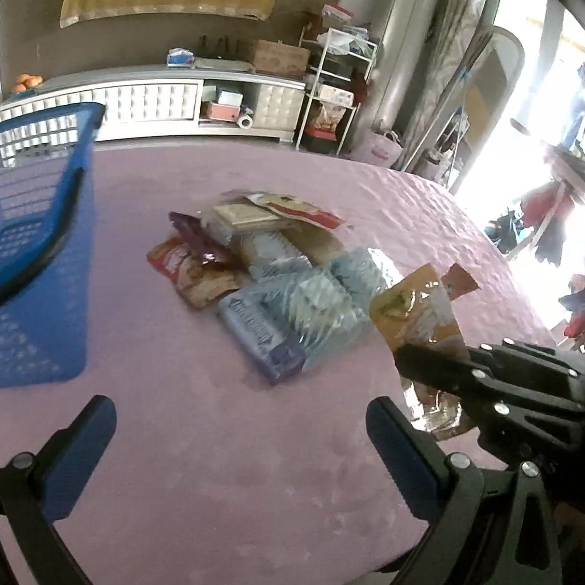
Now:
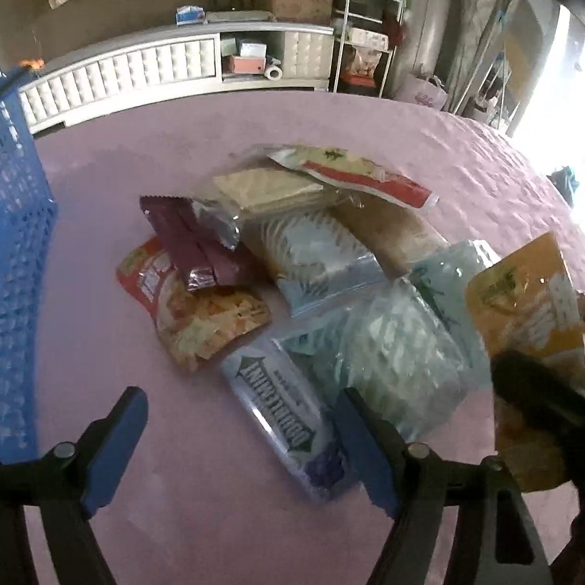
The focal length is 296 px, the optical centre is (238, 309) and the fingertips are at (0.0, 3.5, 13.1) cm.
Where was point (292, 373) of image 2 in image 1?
[258, 308]
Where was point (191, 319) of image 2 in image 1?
[202, 280]
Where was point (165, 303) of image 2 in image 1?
[184, 272]
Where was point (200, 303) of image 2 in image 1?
[205, 273]
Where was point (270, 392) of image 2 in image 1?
[247, 314]
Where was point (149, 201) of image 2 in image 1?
[175, 215]
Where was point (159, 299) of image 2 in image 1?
[179, 271]
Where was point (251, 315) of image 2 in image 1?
[234, 282]
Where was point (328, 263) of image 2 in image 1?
[278, 257]
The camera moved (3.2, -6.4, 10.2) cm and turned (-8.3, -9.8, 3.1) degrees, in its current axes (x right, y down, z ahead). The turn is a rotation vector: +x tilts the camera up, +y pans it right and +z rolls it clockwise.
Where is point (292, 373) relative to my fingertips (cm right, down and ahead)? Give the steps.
Match in image 1: (258, 308)
Lens distortion: small
With the camera's turn undone = (258, 308) rotated by (8.3, 9.8, -3.1) degrees = (309, 262)
Disparity in y = 262 - 373 = -111 px
Pixels from centre = 262 - 309 = -47 px
Depth = (focal length · move down - pixels from centre · move ahead) / disparity = (296 · (-6.4) - (-47) · 10.2) / (-111) = (-1894.4 - (-479.4)) / (-111) = -1415 / (-111) = 12.7 cm
Right of the camera = (x - centre x) · depth / focal length = (292 - 238) · 12.7 / 296 = 2.3 cm
Down from the camera = (y - centre y) · depth / focal length = (373 - 309) · 12.7 / 296 = 2.7 cm
From the fingertips = (right, down, depth) - fingertips = (2.3, 2.7, 12.7) - (0.0, 3.5, 13.1) = (2.3, -0.8, -0.4) cm
Between the fingers? maybe
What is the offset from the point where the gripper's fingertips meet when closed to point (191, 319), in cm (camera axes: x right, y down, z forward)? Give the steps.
Match in image 1: (202, 280)
Lens distortion: small
With the camera's turn undone = (202, 280) rotated by (8.3, 9.8, -3.1) degrees = (250, 237)
Disparity in y = 237 - 319 = -82 px
Pixels from centre = 237 - 309 = -72 px
Depth = (focal length · move down - pixels from centre · move ahead) / disparity = (296 · (-6.4) - (-72) · 10.2) / (-82) = (-1894.4 - (-734.4)) / (-82) = -1160 / (-82) = 14.1 cm
Right of the camera = (x - centre x) · depth / focal length = (191 - 238) · 14.1 / 296 = -2.2 cm
Down from the camera = (y - centre y) · depth / focal length = (319 - 309) · 14.1 / 296 = 0.5 cm
From the fingertips = (right, down, depth) - fingertips = (-2.2, 0.5, 14.1) - (0.0, 3.5, 13.1) = (-2.2, -3.0, 1.0) cm
Between the fingers? no
